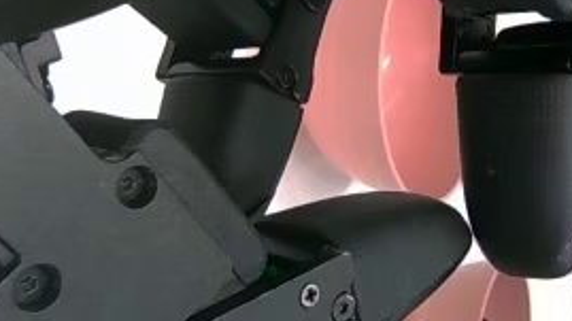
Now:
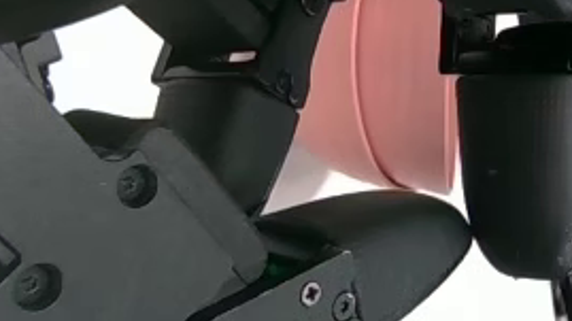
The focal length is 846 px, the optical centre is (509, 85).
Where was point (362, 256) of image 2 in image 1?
on the gripper
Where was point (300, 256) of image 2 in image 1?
on the gripper
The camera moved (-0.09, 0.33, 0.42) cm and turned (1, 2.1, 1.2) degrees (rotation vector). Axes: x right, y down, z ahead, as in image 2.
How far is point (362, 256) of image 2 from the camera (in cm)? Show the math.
In image 1: it moves with the camera, so can't triangulate
Depth by eye ≈ 10.5 cm
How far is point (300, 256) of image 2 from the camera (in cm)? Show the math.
In image 1: it moves with the camera, so can't triangulate
Depth by eye ≈ 9.9 cm
